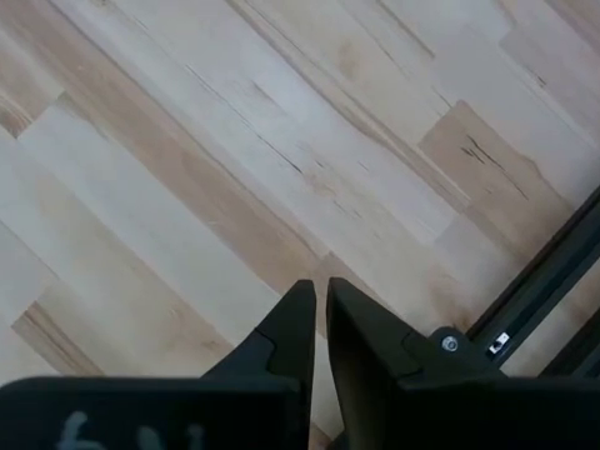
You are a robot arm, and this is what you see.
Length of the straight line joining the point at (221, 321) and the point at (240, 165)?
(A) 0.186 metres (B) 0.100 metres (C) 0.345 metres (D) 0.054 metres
(B)
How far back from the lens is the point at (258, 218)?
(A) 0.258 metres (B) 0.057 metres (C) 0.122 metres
(A)
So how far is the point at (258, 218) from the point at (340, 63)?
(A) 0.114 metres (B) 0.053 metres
(A)
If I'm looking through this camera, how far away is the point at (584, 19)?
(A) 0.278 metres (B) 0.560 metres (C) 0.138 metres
(A)
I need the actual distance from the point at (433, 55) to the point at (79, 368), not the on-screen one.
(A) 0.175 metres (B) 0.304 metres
(B)
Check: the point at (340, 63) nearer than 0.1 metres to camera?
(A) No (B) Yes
(A)
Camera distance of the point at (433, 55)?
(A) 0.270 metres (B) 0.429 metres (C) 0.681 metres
(A)
